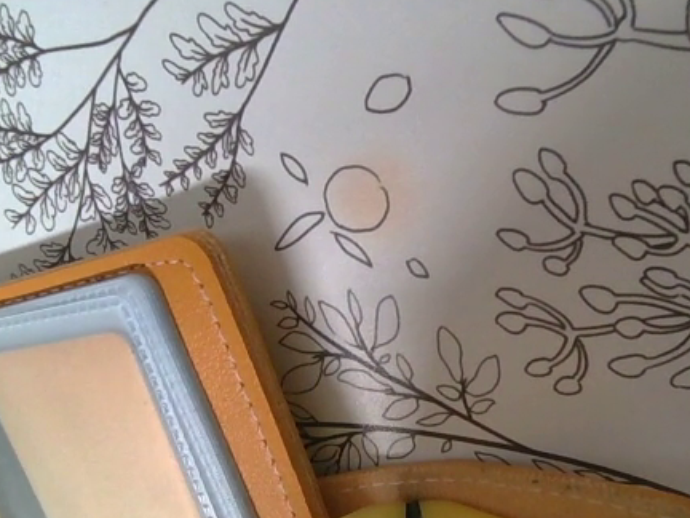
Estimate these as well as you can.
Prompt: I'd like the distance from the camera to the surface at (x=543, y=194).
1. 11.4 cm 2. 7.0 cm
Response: 2.

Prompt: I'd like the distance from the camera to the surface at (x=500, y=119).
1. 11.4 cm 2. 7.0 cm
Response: 2.

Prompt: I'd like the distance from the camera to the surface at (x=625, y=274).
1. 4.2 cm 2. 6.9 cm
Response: 2.

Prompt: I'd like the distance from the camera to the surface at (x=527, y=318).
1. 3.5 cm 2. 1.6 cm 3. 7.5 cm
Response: 3.

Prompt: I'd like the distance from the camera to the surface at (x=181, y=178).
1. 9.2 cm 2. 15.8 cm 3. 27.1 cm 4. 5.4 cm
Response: 1.

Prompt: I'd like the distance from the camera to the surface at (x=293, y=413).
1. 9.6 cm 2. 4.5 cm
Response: 1.

